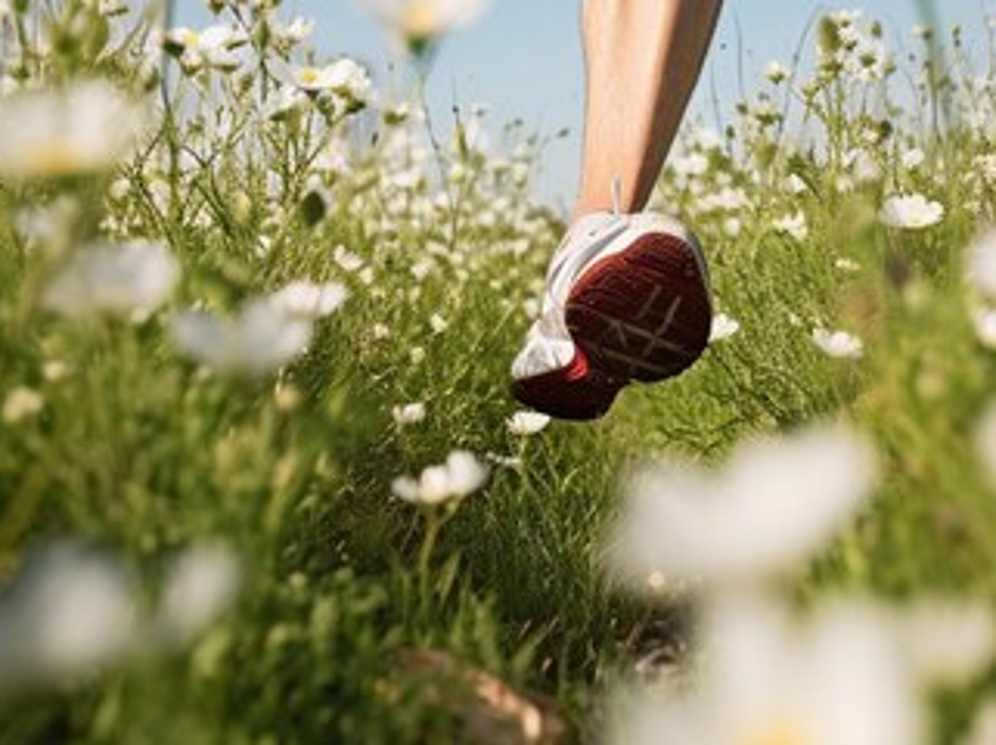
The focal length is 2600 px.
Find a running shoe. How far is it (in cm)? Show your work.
Location: (615, 315)
Edges: (538, 408), (684, 228)
Apparent size = sqrt((684 - 538)^2 + (408 - 228)^2) = 232 px
Actual size ≈ 19.3 cm
Depth = focal length * actual size / apparent size = 2600 * 19.3 / 232 = 216.3 cm
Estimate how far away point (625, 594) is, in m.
2.198
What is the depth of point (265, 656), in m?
1.608
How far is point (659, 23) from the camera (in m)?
2.300
